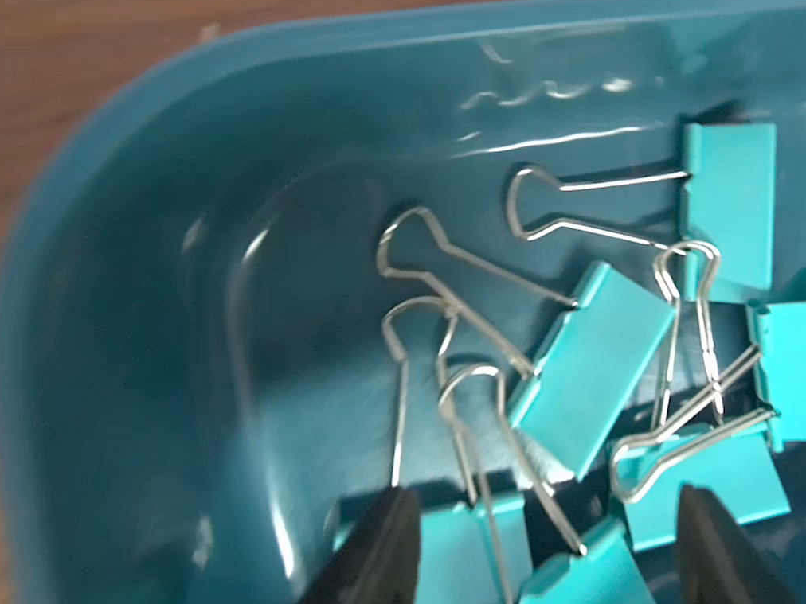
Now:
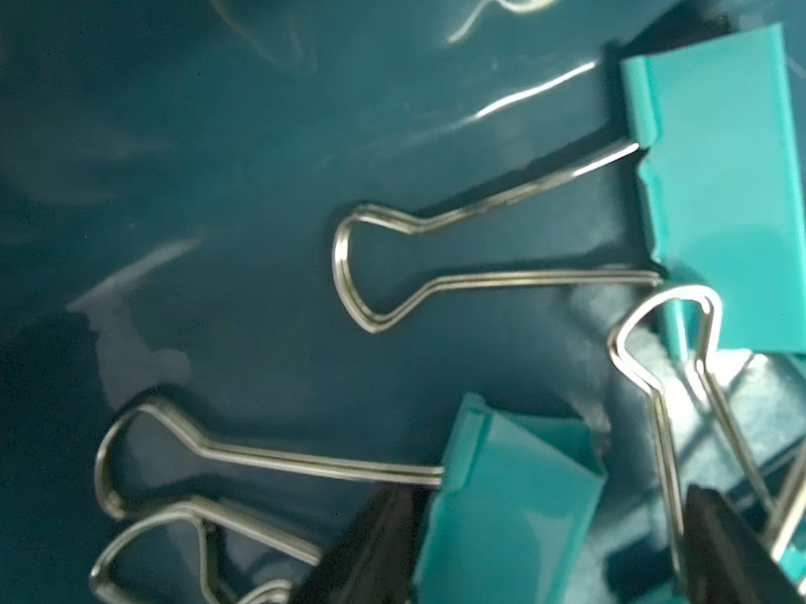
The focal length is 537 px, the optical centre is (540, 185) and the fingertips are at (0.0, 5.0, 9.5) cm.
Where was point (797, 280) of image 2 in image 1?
[765, 267]
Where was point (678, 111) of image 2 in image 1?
[713, 159]
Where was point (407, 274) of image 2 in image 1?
[545, 212]
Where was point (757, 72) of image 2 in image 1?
[759, 149]
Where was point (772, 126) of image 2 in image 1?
[763, 178]
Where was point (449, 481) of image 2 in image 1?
[580, 303]
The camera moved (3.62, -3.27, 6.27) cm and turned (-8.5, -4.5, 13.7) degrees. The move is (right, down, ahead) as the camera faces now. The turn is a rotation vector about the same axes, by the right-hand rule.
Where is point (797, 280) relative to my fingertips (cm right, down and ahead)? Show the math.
In image 1: (765, 267)
Lens distortion: small
Corrected for the turn = (765, 267) rotated by (8.5, 4.5, -13.7) degrees = (819, 127)
Parallax in y = 127 - 280 = -153 px
Pixels from centre = 127 - 185 = -58 px
Depth = (focal length × move down - pixels from centre × move ahead) / parallax = (537 × (-3.27) - (-58) × 6.27) / (-153) = (-1755.99 - (-363.66)) / (-153) = -1392.33 / (-153) = 9.1 cm
Right of the camera = (x - centre x) × depth / focal length = (797 - 540) × 9.1 / 537 = 4.4 cm
Down from the camera = (y - centre y) × depth / focal length = (280 - 185) × 9.1 / 537 = 1.6 cm
From the fingertips = (right, down, depth) - fingertips = (4.4, 1.6, 9.1) - (0.0, 5.0, 9.5) = (4.4, -3.4, -0.4) cm
Is that point where the fingertips would close? no
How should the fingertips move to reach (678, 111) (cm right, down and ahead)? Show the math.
In image 1: (713, 159)
Lens distortion: small
Corrected for the turn = (713, 159) rotated by (8.5, 4.5, -13.7) degrees = (744, 29)
Parallax in y = 29 - 111 = -82 px
Pixels from centre = 29 - 185 = -156 px
Depth = (focal length × move down - pixels from centre × move ahead) / parallax = (537 × (-3.27) - (-156) × 6.27) / (-82) = (-1755.99 - (-978.12)) / (-82) = -777.87 / (-82) = 9.5 cm
Right of the camera = (x - centre x) × depth / focal length = (678 - 540) × 9.5 / 537 = 2.4 cm
Down from the camera = (y - centre y) × depth / focal length = (111 - 185) × 9.5 / 537 = -1.3 cm
From the fingertips = (right, down, depth) - fingertips = (2.4, -1.3, 9.5) - (0.0, 5.0, 9.5) = (2.4, -6.3, 0.0) cm
Is that point where the fingertips would close? no
